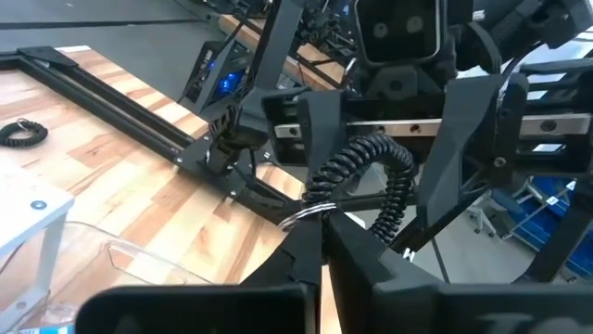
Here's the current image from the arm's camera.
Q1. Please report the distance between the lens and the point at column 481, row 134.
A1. about 14.0 centimetres

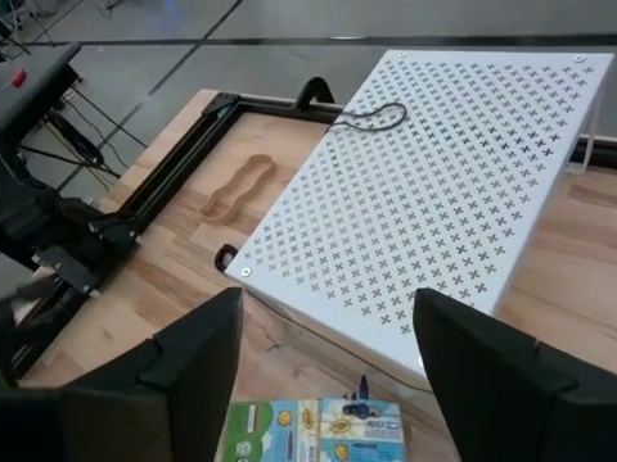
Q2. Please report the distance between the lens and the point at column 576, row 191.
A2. about 45.5 centimetres

